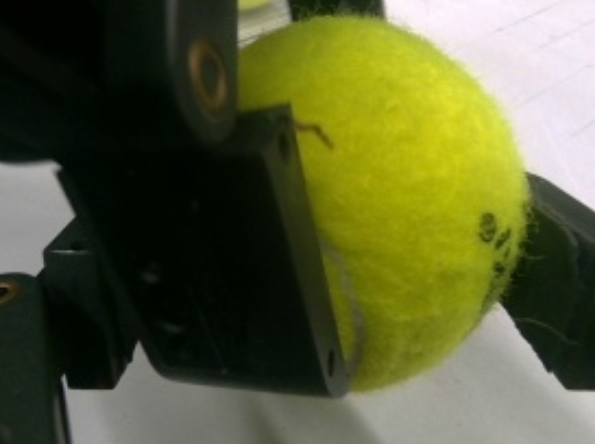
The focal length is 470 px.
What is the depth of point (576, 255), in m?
0.073
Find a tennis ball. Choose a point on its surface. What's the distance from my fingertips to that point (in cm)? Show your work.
Where the fingertips would meet: at (321, 219), depth ≈ 11.2 cm
Tennis ball: at (413, 166), depth ≈ 6.3 cm
Forward = object depth − fingertip depth = 6.3 − 11.2 = -4.9 cm
Right of the fingertips ≈ 0.8 cm
Down from the fingertips ≈ -1.1 cm
Total distance = √(forward² + right² + down²) = √((-4.9)² + 0.8² + (-1.1)²) = 5.1 cm
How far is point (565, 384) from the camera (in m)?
0.075
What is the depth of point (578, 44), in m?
0.285
